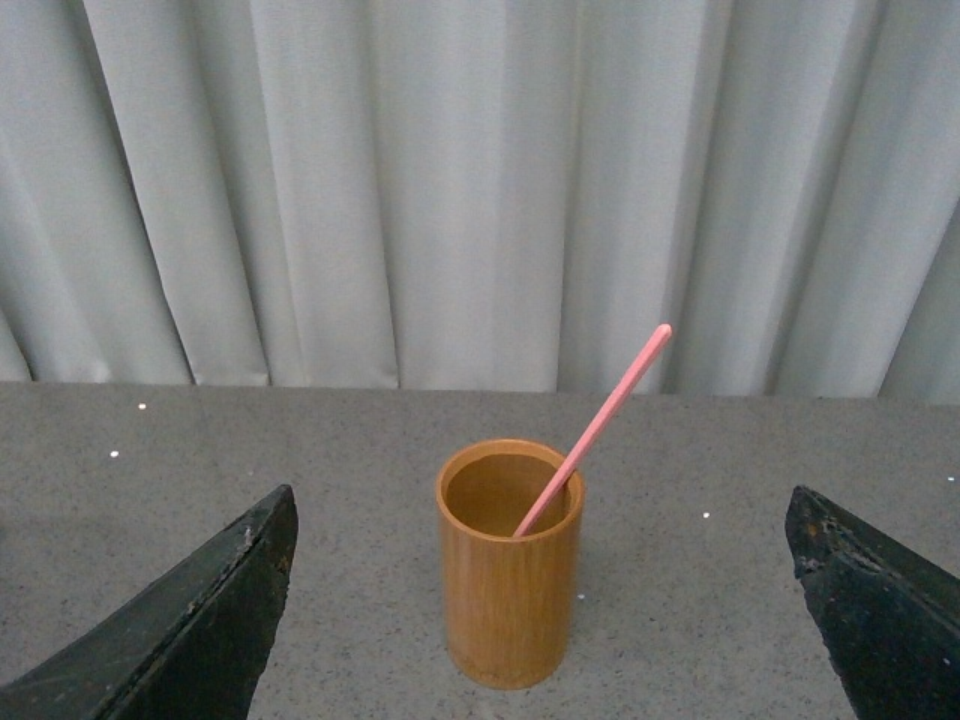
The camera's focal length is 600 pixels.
**Question:** Need to know how long the cup is before moving on. A rough figure will do. Say it as you would aloud.
**Answer:** Fifteen centimetres

**Question:** What's the grasp width for the cup? A rough figure will do. Say it as you would aloud.
**Answer:** Seven centimetres

**Question:** Report the depth value at the cup. A rough figure will do. Say it as you would aloud.
**Answer:** Thirty-one centimetres

